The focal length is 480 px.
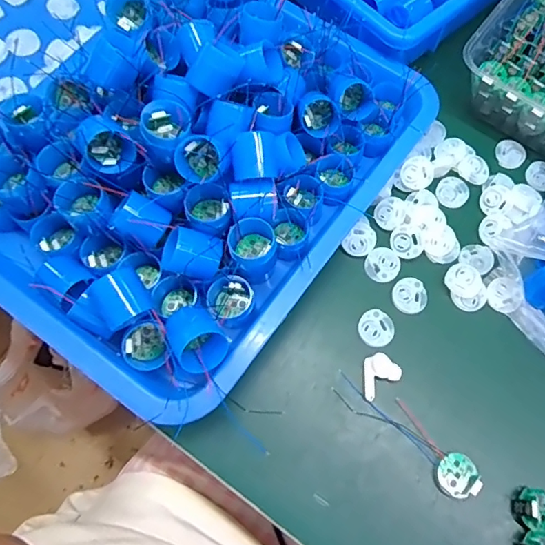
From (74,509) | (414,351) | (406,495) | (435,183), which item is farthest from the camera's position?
(74,509)

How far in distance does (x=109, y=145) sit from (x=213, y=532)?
35.8cm

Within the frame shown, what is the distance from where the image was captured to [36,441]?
3.383ft

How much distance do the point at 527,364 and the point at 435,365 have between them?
0.07 m

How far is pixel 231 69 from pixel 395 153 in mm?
136

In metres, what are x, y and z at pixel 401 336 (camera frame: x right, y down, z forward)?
(0.095, 0.045, 0.339)

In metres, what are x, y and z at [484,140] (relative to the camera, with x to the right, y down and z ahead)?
(0.191, -0.118, 0.400)

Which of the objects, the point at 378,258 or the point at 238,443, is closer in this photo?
the point at 238,443

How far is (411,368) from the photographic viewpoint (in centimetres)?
33.1

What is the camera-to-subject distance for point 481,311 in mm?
339

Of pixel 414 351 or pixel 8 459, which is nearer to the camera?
pixel 414 351

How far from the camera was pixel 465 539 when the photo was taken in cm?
29.3

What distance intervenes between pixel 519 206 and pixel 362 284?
5.55 inches

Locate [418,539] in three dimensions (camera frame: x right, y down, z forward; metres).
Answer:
(0.092, 0.161, 0.296)

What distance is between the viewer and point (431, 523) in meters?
0.30

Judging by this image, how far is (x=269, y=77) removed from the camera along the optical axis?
0.34 metres

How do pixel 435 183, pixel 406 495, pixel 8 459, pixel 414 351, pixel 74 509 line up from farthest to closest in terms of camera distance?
pixel 8 459 > pixel 74 509 > pixel 435 183 > pixel 414 351 > pixel 406 495

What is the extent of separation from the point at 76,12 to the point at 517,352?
489 mm

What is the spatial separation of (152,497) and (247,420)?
224 millimetres

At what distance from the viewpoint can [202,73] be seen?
32.2cm

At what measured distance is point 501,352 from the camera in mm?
330

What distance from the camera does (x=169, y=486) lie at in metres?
0.50

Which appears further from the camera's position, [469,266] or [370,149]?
[370,149]
